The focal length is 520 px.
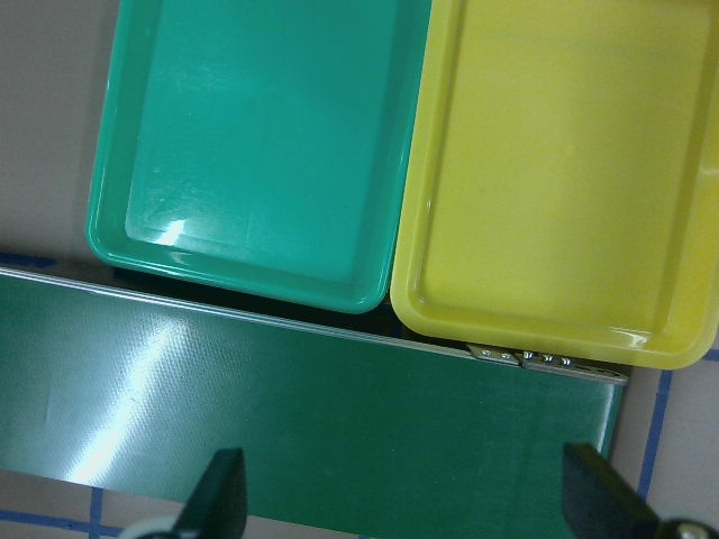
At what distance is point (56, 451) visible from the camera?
0.40 meters

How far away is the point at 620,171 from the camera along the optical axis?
0.43 m

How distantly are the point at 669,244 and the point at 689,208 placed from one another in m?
0.03

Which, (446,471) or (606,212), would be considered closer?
(446,471)

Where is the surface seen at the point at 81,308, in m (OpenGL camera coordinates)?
(-0.207, -0.029, -0.385)

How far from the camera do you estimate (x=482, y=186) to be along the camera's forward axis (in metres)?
0.44

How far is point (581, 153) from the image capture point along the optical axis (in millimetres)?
432

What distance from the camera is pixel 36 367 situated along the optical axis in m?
0.39

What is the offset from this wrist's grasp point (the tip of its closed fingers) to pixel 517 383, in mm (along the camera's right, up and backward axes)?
(102, -26, -222)

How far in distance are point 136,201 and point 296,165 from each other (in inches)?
5.46

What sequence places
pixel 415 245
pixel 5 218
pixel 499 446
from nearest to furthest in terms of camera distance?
pixel 499 446, pixel 415 245, pixel 5 218

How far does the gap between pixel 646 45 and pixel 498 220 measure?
0.18 m

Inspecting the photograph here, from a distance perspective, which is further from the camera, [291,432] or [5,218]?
[5,218]

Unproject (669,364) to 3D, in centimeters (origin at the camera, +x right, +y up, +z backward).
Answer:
(24.8, -7.7, -42.0)

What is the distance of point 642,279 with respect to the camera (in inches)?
17.31

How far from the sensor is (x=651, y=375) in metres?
0.45

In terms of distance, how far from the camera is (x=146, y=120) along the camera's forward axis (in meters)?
0.43

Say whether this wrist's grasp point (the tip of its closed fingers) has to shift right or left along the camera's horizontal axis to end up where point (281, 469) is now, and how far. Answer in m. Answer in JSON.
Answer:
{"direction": "left", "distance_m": 0.072}

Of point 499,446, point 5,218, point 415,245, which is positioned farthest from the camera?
point 5,218

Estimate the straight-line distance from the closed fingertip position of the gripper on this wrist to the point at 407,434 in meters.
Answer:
0.24

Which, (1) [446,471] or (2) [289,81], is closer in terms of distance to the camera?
(1) [446,471]

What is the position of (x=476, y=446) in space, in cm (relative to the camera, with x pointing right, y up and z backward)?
(8.5, -13.1, -38.7)

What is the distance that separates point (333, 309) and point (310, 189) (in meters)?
0.10

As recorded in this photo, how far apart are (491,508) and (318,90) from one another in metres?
0.36

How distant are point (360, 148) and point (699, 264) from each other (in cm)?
29.5

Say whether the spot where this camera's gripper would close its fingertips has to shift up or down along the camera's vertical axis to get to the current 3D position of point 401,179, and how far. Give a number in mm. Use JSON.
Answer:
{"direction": "up", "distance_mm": 130}

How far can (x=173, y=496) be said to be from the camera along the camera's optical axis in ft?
1.30
